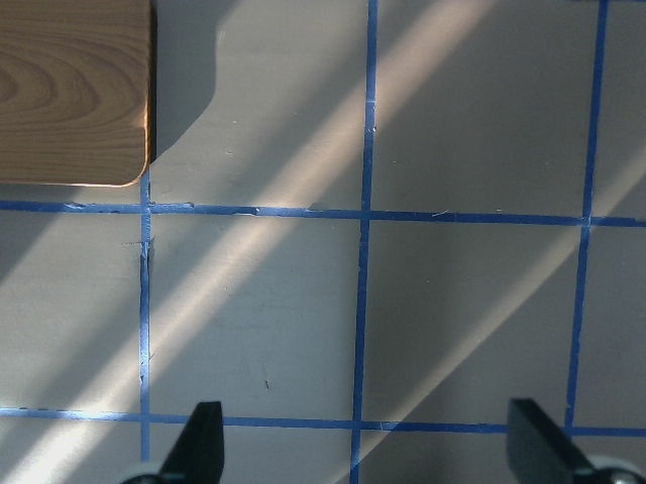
Q: The spot at column 370, row 297 — depth in centimeters? Format: JSON
A: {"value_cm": 51.7}
Q: Depth of the spot at column 361, row 250 from the viewer in centimeters? Format: JSON
A: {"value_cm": 51.2}
Q: How far is the spot at column 274, row 449 from where the picture was taken in centimeters? Format: JSON
A: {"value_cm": 53.2}
Q: From this vantage point, how far off is the spot at column 97, row 206 in centimeters? Format: JSON
A: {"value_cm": 51.0}
